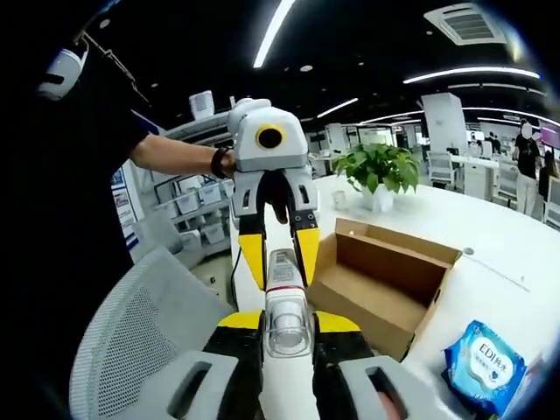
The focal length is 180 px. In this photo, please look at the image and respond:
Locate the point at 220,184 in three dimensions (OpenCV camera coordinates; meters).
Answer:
(-0.887, -0.521, 2.250)

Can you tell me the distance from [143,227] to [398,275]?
2.085 meters

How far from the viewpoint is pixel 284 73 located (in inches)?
102.19

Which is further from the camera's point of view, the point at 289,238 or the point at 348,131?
the point at 348,131

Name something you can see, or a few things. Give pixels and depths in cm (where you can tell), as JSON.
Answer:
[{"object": "grey mesh chair", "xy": [130, 324]}, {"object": "bottle", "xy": [289, 325], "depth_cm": 8.7}, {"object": "open cardboard shoe box", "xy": [385, 280], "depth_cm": 35.6}, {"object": "potted plant", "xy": [378, 166], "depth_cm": 62.7}]

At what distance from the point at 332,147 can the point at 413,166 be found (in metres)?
5.639

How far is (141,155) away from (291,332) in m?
0.424

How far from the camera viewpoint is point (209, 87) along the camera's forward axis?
247.3 cm

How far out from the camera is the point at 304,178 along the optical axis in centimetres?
19.5

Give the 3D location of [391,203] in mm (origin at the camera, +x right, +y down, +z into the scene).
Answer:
(462, -93, 734)

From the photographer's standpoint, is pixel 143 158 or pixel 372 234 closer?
pixel 143 158

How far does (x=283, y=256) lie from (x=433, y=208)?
31.48 inches

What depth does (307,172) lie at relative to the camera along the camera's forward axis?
7.80 inches

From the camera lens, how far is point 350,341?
0.069 m

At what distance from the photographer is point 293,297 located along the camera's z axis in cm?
11.0

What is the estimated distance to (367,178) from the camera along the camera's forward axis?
2.027 feet

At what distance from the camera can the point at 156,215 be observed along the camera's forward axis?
1620mm

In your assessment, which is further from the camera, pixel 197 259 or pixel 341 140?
pixel 341 140
